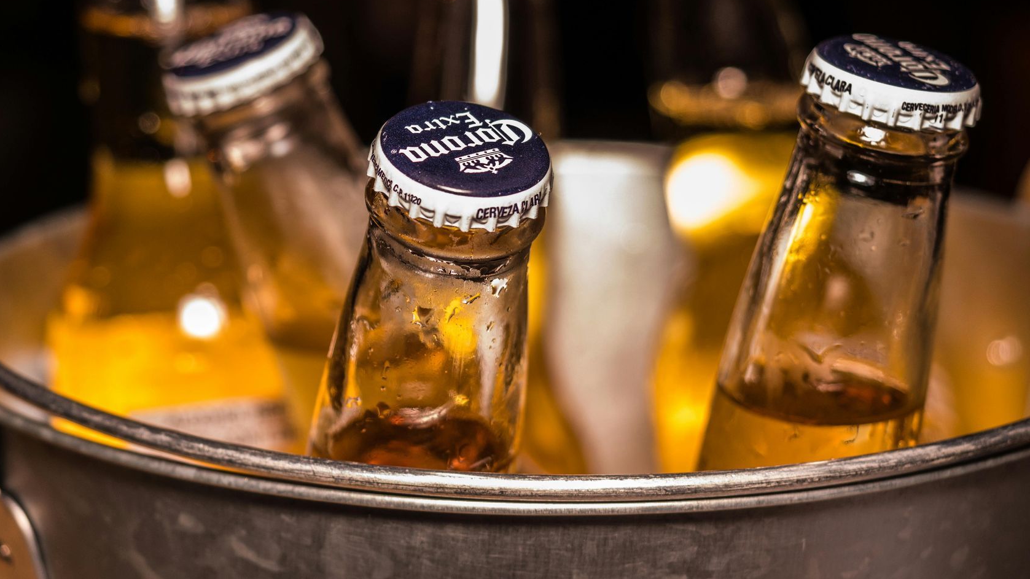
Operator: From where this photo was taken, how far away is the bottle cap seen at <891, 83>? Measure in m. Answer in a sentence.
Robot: The distance between the lens and the bottle cap seen at <891, 83> is 0.278 m.
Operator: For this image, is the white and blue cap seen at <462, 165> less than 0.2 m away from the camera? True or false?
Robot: False
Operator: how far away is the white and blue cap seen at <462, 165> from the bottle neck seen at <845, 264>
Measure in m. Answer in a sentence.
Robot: The actual distance between the bottle neck seen at <845, 264> and the white and blue cap seen at <462, 165> is close to 0.081 m.
